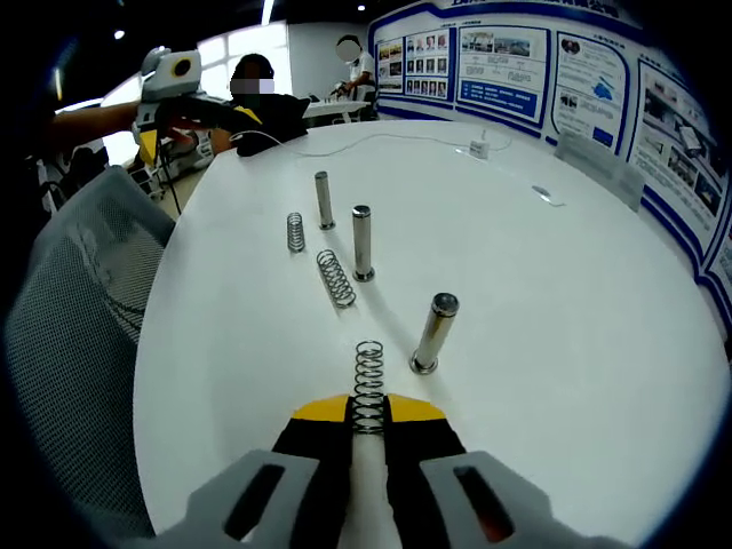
Which is nearer to us in this shot, the spot at <181, 177> or the spring at <368, 382>? Answer in JSON. Answer: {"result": "spring at <368, 382>"}
How far off is the spot at <466, 88> from whoever took this picture? (in cm) Roughly is fine. Answer in JSON. Answer: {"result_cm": 189}
What's the depth to the spot at <325, 213>? (in cm) Roughly is fine. Answer in JSON. Answer: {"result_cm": 22}
Could you estimate how far the spot at <207, 318> is from the camera? (in cm) Roughly is fine. Answer in JSON. Answer: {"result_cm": 16}
